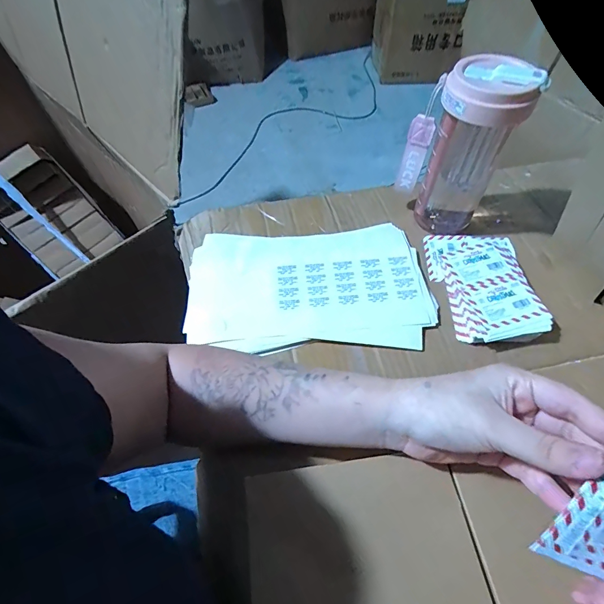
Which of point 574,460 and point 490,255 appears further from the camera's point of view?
point 490,255

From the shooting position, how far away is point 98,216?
3.576 feet

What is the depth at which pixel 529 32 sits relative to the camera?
83.0 cm

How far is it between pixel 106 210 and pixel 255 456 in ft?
3.523

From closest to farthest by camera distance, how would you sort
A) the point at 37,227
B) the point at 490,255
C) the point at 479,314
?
the point at 479,314 < the point at 490,255 < the point at 37,227

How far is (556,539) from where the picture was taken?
0.203m

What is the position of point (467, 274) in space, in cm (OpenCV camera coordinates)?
(18.4, -3.0, 40.6)

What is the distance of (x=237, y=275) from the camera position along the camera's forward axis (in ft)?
1.408

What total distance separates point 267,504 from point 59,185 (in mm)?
1051

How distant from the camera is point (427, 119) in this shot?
0.396 m

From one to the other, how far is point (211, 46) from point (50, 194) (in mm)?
1708

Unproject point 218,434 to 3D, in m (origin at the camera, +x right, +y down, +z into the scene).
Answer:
(-0.072, 0.115, 0.309)

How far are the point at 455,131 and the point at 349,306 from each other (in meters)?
0.220

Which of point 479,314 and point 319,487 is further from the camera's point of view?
point 479,314

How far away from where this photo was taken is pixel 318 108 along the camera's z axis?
7.266 feet

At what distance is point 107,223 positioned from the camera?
3.619 ft

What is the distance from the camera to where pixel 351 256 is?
0.440 m

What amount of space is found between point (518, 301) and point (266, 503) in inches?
12.60

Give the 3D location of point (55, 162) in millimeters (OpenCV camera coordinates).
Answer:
(-646, -363, 950)

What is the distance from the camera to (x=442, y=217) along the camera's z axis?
46.4 centimetres

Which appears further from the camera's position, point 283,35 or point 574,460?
point 283,35

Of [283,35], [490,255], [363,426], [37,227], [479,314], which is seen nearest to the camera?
[363,426]

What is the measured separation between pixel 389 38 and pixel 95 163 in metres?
1.787
